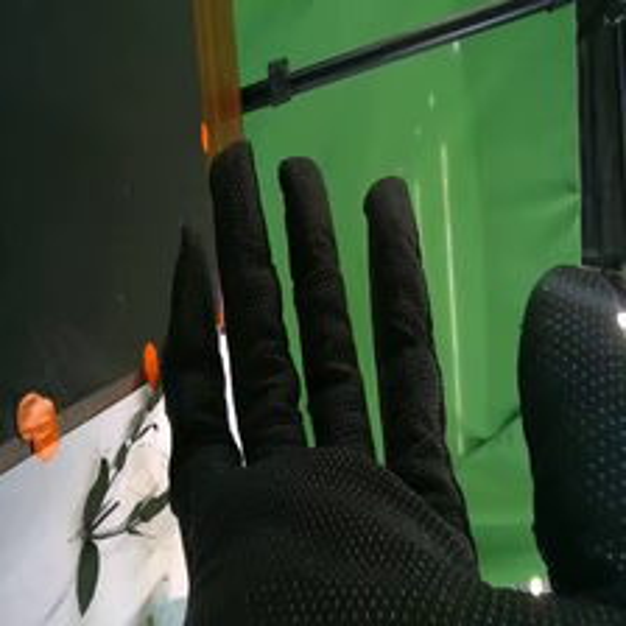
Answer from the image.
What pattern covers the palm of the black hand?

small pale dots

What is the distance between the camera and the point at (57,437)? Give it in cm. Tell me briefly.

About 16 centimetres.

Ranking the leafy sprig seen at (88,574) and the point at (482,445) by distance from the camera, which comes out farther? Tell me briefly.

Probably the point at (482,445).

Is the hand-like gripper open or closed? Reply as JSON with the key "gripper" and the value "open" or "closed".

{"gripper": "open"}

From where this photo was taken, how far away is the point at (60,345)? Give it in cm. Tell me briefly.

About 17 centimetres.

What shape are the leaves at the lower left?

They are long and narrow with pointed tips.

